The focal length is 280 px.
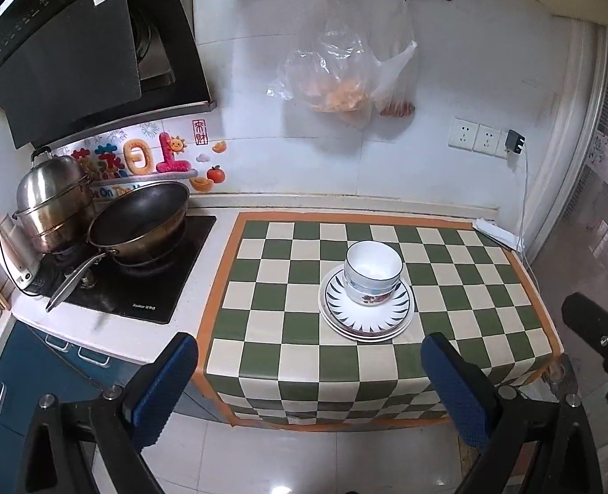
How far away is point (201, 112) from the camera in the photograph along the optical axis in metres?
0.582

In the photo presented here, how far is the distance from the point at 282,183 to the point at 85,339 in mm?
701

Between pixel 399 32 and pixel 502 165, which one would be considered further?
pixel 502 165

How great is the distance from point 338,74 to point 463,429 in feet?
1.884

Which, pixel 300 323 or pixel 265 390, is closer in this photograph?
pixel 265 390

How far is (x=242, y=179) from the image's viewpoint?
0.805 meters

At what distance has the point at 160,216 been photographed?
69.9 cm

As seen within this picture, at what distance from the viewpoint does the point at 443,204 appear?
80.5 centimetres

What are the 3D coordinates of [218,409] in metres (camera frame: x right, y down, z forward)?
(-0.217, 0.404, 0.576)

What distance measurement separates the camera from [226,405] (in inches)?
21.52

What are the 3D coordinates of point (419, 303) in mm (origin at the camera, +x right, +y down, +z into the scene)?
(259, 126, 568)

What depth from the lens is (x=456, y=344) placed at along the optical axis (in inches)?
18.98

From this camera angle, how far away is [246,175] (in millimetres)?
794

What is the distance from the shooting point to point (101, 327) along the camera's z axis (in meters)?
0.504

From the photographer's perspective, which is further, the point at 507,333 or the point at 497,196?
the point at 497,196

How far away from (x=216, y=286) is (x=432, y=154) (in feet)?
2.258

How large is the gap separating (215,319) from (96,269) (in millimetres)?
451

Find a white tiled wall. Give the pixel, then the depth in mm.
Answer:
(261, 85), 609 mm
